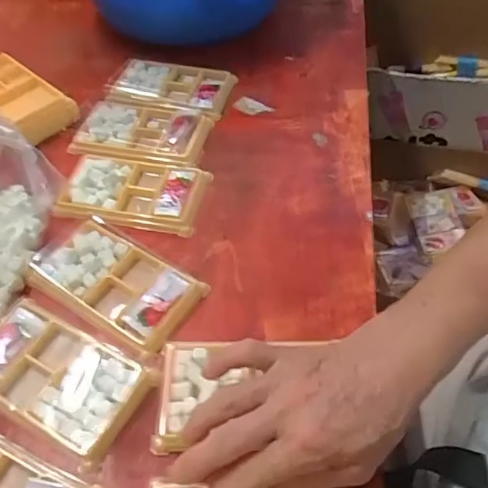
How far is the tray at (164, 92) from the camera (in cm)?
60.1
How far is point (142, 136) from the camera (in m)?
0.539
